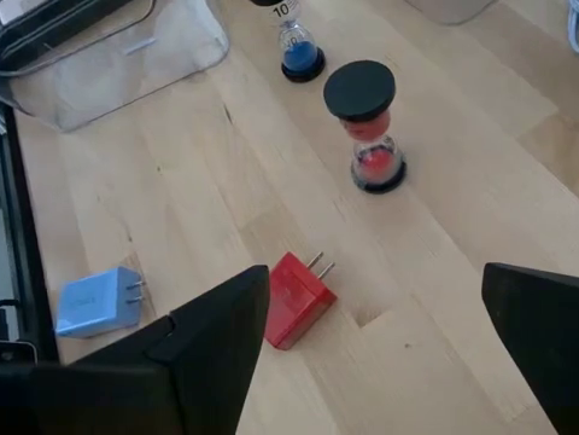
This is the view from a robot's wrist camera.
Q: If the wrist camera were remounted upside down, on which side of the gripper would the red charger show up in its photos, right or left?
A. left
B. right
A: B. right
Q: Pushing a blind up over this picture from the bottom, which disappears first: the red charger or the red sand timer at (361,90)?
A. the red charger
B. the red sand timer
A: A. the red charger
